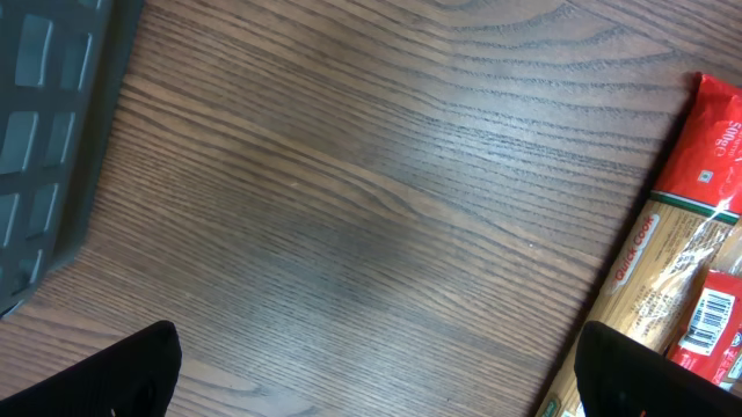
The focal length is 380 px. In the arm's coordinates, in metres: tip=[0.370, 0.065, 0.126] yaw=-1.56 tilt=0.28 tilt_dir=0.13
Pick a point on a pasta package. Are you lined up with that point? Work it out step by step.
Pasta package: pixel (691, 210)
Where the gripper would land: (379, 226)
Offset right in the image ≈ 0.162 m
Offset up in the image ≈ 0.018 m
Image right, in the arm's axes = (cos(yaw), sin(yaw)) = (cos(-1.56), sin(-1.56)) = (0.011, -1.000)
Image up, in the arm's axes = (-sin(yaw), cos(yaw)) = (1.000, 0.011)
Move = offset right × image right + offset up × image up = 0.162 × (0.011, -1.000) + 0.018 × (1.000, 0.011) = (0.020, -0.162) m
New position = tip + move = (0.370, 0.065) + (0.020, -0.162) = (0.390, -0.097) m
Length of the move = √(0.020² + (-0.162)²) = 0.163 m
Lined up (within 0.02 m)? 0.163 ≥ 0.02, so no
